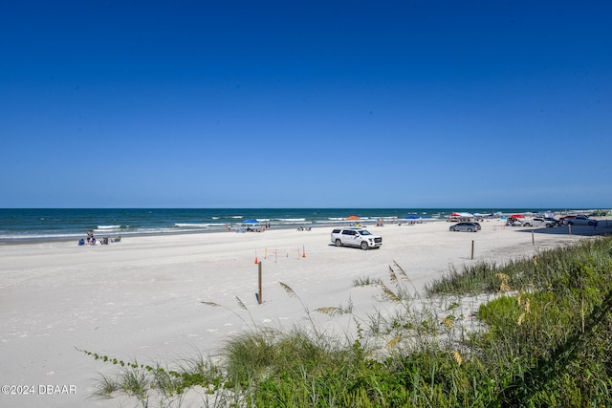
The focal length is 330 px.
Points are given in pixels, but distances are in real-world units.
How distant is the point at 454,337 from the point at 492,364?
6.47ft

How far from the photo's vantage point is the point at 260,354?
5.68m

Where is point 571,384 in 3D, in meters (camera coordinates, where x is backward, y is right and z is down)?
(-3.06, 2.45, 1.67)

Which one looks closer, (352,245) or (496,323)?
(496,323)

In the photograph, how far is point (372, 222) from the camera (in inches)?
3059

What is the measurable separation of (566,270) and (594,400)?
6.62 metres

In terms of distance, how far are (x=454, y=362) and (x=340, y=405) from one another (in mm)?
1597

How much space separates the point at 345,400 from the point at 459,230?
157 feet

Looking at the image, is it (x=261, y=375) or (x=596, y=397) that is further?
(x=261, y=375)

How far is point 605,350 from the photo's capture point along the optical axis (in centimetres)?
353

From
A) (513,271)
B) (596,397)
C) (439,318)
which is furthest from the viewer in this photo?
(513,271)

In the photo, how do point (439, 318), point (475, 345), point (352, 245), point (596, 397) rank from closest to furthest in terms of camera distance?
1. point (596, 397)
2. point (475, 345)
3. point (439, 318)
4. point (352, 245)

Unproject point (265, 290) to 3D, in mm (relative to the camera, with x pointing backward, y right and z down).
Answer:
(-12836, -1571, 3364)

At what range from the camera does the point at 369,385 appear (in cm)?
385

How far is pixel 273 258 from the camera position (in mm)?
22094

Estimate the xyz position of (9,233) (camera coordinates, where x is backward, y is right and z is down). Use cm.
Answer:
(-4712, -4213, 421)

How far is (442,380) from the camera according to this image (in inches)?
152

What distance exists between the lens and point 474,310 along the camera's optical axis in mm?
7824

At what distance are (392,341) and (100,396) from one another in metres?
4.77

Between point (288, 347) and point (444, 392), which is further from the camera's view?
point (288, 347)

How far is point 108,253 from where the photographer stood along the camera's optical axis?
26562 millimetres

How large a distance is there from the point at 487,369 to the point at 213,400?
12.1 ft

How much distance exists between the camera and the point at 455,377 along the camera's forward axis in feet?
12.1
